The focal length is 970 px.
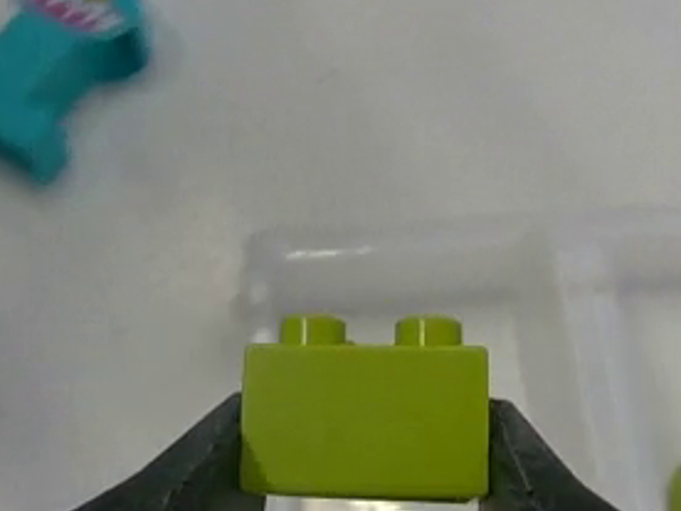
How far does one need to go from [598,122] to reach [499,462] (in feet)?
1.22

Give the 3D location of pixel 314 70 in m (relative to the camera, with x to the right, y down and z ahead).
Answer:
(-0.012, -0.089, 0.472)

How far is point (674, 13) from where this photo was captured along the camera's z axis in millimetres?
490

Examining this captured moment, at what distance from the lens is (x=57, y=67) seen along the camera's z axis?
0.43 metres

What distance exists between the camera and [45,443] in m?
0.39

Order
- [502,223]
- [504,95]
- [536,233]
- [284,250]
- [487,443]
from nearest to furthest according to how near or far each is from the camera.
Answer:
[487,443], [536,233], [284,250], [502,223], [504,95]

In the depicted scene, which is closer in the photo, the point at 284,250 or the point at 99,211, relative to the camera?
the point at 284,250

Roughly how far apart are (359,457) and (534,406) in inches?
10.79

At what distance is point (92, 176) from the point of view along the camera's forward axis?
0.45 metres

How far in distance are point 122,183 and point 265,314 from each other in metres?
0.10

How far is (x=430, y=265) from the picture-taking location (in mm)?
384

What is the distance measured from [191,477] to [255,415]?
1.8cm

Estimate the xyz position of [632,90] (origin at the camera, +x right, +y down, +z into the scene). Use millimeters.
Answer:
(143, -81, 469)

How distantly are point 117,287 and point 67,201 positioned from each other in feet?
0.16

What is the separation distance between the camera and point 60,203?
439 mm

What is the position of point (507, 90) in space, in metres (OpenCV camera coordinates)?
(0.081, -0.080, 0.468)

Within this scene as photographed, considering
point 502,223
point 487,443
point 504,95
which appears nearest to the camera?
point 487,443

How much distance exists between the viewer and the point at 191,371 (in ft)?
1.33

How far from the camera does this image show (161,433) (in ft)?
1.29

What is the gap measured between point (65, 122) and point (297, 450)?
0.37 metres

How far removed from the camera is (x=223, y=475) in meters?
0.12

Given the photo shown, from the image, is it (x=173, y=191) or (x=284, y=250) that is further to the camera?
(x=173, y=191)

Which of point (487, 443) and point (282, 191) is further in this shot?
point (282, 191)
